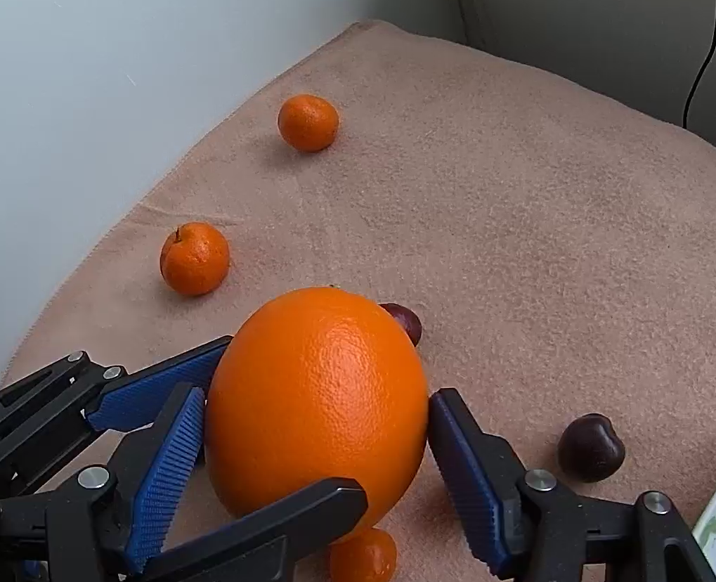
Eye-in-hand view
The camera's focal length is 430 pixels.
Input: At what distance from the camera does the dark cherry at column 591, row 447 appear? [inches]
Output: 5 in
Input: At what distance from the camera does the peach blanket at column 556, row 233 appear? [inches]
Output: 7 in
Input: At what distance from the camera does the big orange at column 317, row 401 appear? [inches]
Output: 4 in
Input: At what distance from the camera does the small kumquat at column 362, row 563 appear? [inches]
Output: 5 in
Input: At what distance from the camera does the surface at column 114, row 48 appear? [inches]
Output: 8 in
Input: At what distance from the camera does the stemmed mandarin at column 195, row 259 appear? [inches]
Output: 8 in
